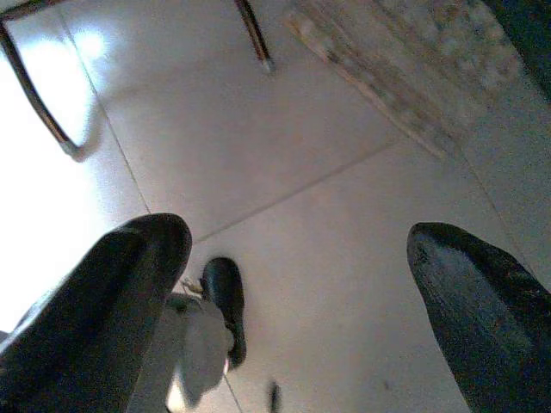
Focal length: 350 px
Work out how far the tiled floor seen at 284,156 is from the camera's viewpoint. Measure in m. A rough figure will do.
The tiled floor seen at 284,156 is at a depth of 0.64 meters.
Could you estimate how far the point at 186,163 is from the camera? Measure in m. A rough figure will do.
The range from the camera to the point at 186,163 is 0.64 meters.
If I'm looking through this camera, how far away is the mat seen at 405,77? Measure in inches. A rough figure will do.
The mat seen at 405,77 sits 26 inches from the camera.
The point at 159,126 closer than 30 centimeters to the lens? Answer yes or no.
no
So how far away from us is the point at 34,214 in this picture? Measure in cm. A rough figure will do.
From where the picture was taken, the point at 34,214 is about 62 centimeters away.
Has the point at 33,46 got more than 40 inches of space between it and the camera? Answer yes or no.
no
